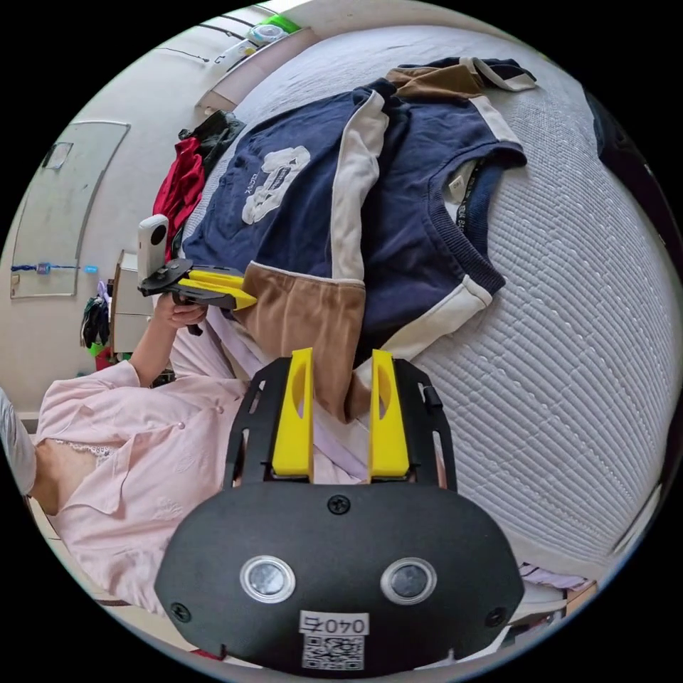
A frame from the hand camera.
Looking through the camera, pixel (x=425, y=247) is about 13.6 cm away.
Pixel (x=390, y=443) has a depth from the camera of 6.6 cm.
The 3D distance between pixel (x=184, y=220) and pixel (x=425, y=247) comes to 75.0 cm.
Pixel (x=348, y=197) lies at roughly 16.3 cm from the camera.
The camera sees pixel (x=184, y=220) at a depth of 45.2 cm.
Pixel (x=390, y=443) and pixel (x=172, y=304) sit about 30.8 cm from each other.
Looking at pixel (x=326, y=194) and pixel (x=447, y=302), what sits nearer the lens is pixel (x=447, y=302).
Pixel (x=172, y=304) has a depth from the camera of 21.4 cm.
